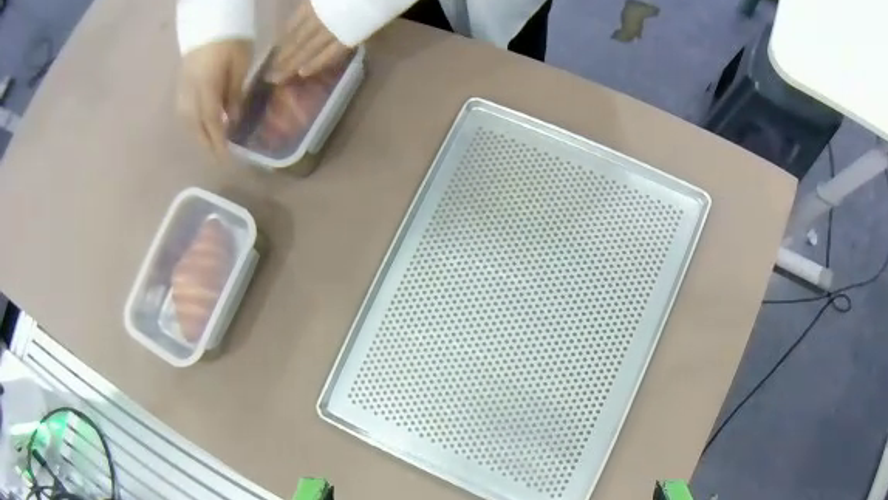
1. If an opening were sized for the container near (197, 209) but the perforated silver metal tray near (492, 359) needed to pass through, would it be too narrow or too wide?
Too narrow.
2. Standing equally far from each, which of the perforated silver metal tray near (492, 359) or the container near (197, 209) would call for the longer focal length to fill the shot?
The container.
3. Does the left half of the photo contain more or less of the container near (197, 209) than the right half?
More.
